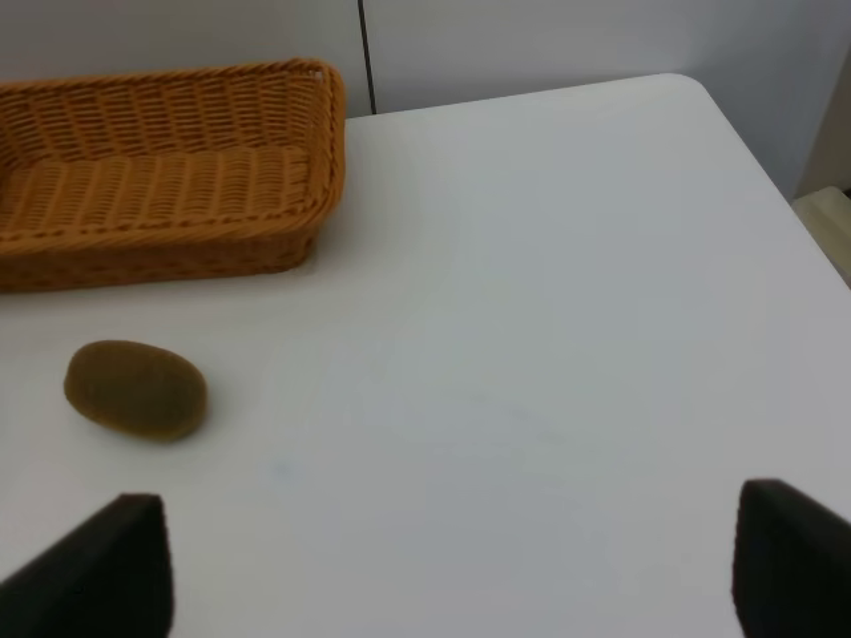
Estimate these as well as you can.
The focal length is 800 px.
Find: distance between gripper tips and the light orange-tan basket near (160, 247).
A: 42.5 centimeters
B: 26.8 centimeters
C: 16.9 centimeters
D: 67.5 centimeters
A
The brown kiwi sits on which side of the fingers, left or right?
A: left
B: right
A
